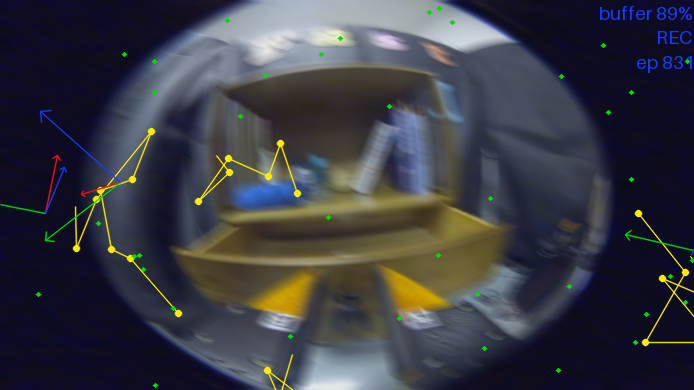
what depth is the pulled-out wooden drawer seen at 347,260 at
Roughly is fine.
169 millimetres.

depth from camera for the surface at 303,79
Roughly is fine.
343 millimetres.

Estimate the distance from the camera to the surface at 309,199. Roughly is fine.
497 millimetres.

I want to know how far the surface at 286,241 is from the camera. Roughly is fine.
454 millimetres.

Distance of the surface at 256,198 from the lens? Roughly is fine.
376 millimetres.

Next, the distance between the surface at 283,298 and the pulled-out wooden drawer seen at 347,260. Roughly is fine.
88 millimetres.

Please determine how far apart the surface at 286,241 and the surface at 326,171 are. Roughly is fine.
347 millimetres.

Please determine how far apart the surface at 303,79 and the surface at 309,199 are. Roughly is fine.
388 millimetres.

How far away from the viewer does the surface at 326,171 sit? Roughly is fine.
671 millimetres.

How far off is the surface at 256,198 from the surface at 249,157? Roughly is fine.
212 millimetres.

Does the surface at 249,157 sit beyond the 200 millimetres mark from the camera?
Yes.

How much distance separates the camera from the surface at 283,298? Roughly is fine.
91 millimetres.

